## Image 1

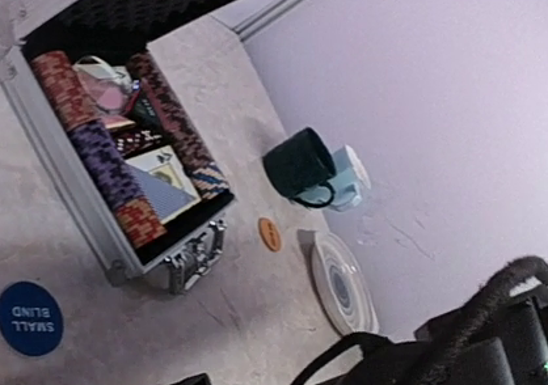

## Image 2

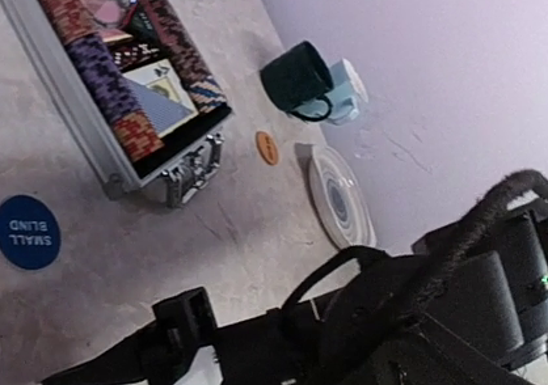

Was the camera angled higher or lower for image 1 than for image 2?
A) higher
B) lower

A) higher

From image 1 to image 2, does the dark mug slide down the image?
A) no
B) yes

A) no

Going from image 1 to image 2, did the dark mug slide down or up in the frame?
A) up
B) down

A) up

